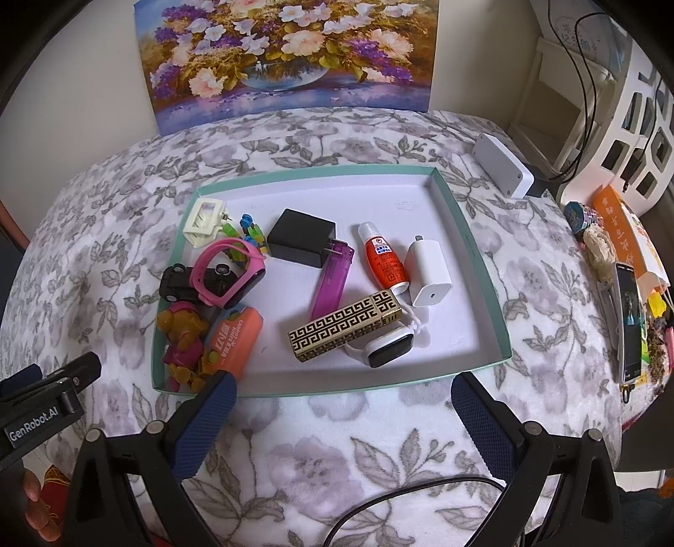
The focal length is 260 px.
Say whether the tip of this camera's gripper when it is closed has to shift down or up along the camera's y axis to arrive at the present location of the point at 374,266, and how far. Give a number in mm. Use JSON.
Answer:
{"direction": "up", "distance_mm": 62}

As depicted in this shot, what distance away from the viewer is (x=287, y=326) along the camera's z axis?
212 mm

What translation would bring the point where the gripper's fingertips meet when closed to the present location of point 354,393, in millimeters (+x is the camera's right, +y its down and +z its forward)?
(9, 38, 62)

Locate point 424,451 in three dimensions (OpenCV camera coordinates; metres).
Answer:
(0.065, 0.121, 0.169)

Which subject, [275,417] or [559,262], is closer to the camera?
[275,417]

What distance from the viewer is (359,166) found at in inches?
10.52

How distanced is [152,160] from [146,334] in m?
0.38

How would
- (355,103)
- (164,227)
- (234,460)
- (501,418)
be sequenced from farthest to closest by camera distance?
(355,103) → (164,227) → (234,460) → (501,418)

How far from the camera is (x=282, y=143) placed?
1.101 feet

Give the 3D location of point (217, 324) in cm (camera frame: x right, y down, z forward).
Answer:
(-10.0, 2.3, 19.4)

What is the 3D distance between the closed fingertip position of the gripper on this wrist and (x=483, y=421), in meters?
0.07

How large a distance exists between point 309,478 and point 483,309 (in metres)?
0.20

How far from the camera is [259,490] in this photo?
6.03 inches

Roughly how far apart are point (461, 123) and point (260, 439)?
0.59 meters

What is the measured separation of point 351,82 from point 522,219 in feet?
1.25

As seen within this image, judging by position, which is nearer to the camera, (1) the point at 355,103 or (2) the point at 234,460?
(2) the point at 234,460

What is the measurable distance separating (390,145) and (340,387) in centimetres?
33.8

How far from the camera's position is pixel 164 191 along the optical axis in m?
0.31

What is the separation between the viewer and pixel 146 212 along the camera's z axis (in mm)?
289

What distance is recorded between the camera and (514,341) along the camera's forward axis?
0.679 ft

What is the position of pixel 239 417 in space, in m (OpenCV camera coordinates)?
(-0.082, 0.097, 0.180)

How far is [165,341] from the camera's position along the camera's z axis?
190 mm

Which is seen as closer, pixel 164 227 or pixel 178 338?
pixel 178 338

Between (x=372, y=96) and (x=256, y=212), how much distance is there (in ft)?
1.14

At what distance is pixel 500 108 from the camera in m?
0.41

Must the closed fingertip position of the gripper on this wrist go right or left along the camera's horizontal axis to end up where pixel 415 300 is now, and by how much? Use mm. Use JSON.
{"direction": "right", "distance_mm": 59}

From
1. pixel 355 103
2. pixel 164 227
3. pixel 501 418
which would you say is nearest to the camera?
pixel 501 418
